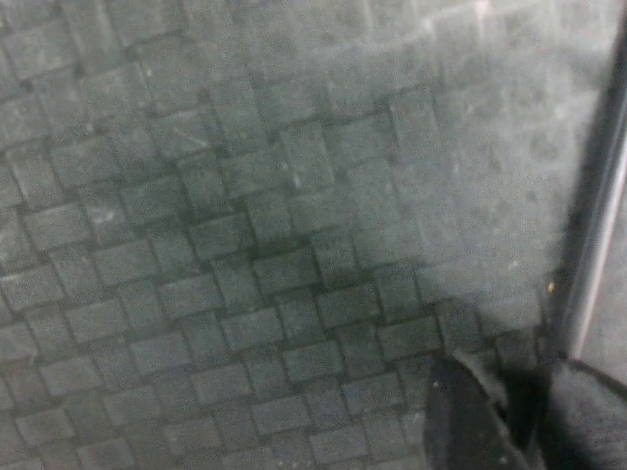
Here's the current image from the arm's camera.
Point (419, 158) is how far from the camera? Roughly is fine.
4 inches

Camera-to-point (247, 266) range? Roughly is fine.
4 inches

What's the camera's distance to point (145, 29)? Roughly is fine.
4 inches

